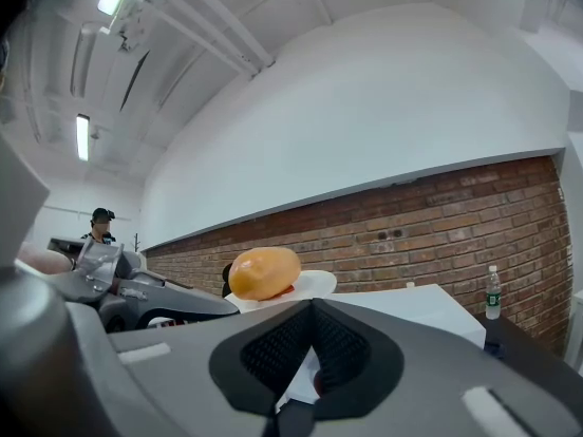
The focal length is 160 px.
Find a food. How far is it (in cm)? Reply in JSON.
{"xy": [262, 272], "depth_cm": 17.0}
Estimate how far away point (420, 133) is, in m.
0.557
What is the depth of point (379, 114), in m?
0.640
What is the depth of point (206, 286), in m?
1.289
